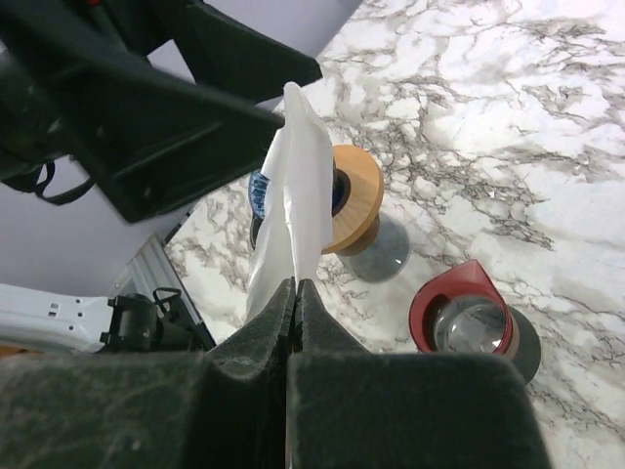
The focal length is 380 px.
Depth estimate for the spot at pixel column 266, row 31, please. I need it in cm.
72.3cm
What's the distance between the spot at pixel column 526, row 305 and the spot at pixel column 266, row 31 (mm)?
650mm
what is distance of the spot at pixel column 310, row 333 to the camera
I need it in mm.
90mm
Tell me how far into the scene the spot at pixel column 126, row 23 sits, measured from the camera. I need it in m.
0.188m
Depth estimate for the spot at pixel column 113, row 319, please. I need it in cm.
49.8cm
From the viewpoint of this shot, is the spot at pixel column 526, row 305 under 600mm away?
Yes
